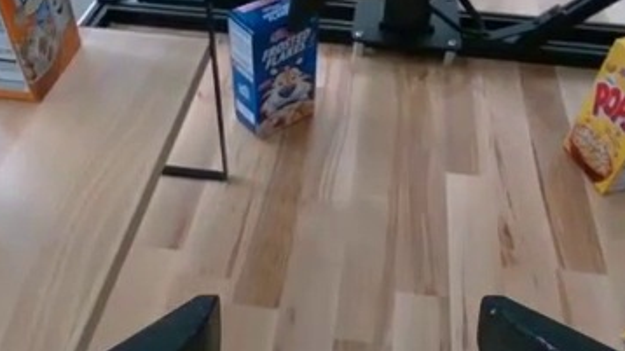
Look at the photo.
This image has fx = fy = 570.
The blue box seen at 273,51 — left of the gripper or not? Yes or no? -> Yes
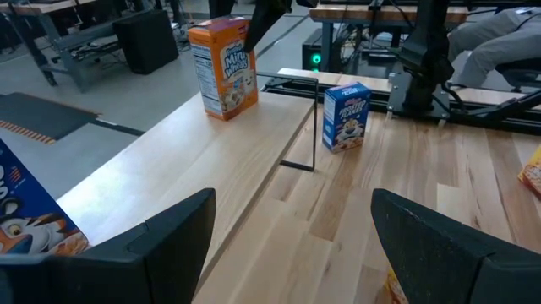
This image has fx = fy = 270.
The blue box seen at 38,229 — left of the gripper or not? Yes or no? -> Yes
